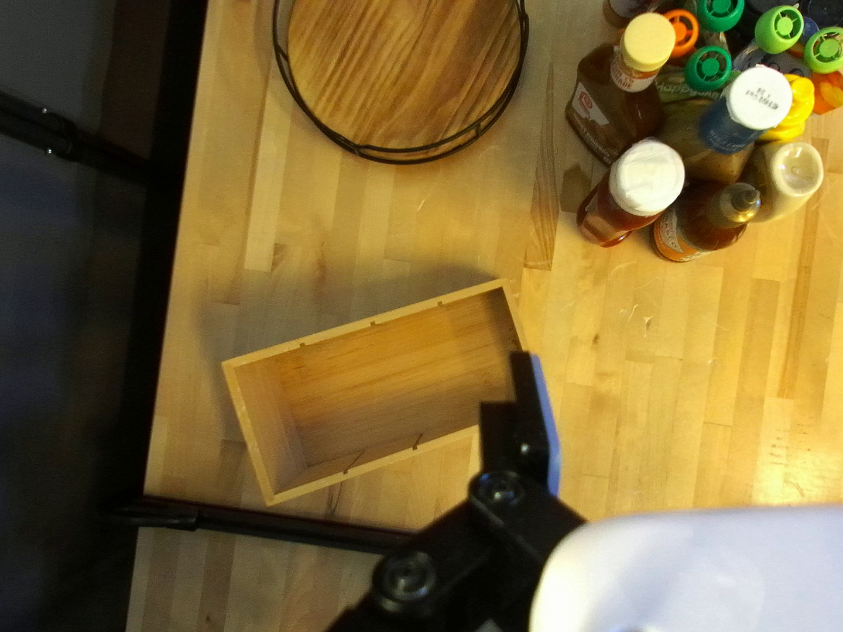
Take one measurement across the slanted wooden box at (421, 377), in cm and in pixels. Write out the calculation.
Real size: about 26.9 cm
Edge pixels: (243, 434), (522, 346)
Size in pixels = sqrt((522 - 243)^2 + (434 - 346)^2) = 293 px
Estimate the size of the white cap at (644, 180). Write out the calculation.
Real size: about 5.8 cm
Edge pixels: (620, 205), (674, 151)
Size in pixels = sqrt((674 - 620)^2 + (205 - 151)^2) = 76 px
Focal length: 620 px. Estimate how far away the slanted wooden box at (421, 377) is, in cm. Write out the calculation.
Distance = focal length * real size / size in pixels = 620 * 26.9 / 293 = 56.9 cm
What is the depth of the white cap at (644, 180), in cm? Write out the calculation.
Distance = focal length * real size / size in pixels = 620 * 5.8 / 76 = 47.3 cm
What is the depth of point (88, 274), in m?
0.725
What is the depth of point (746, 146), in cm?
43.4
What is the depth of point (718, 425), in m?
0.609
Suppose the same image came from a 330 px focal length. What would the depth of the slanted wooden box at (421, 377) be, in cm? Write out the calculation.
Distance = focal length * real size / size in pixels = 330 * 26.9 / 293 = 30.3 cm
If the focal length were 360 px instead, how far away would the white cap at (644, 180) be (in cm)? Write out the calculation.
Distance = focal length * real size / size in pixels = 360 * 5.8 / 76 = 27.5 cm
